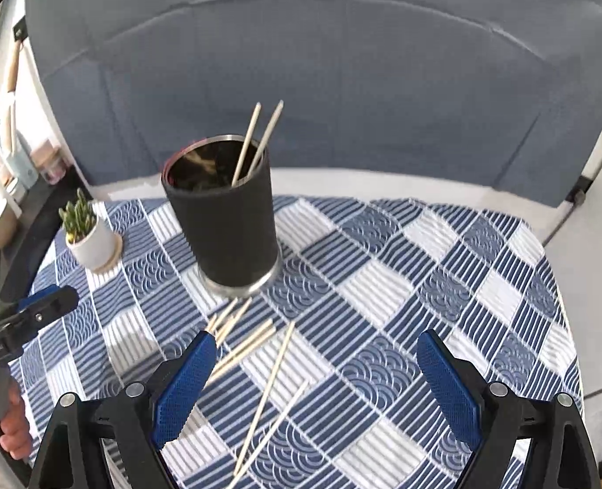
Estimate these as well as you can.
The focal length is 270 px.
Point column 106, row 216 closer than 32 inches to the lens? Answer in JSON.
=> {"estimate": true}
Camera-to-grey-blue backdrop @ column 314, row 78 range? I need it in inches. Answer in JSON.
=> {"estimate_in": 13.1}
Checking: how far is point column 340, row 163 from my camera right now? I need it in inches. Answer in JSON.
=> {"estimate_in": 17.9}
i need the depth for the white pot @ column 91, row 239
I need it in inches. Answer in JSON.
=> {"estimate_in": 11.9}
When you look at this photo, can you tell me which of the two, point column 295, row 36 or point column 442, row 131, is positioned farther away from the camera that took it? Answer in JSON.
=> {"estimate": "point column 442, row 131"}
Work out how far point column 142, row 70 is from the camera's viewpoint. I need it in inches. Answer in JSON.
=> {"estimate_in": 12.1}
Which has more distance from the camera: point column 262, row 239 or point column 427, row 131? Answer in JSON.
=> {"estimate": "point column 427, row 131"}
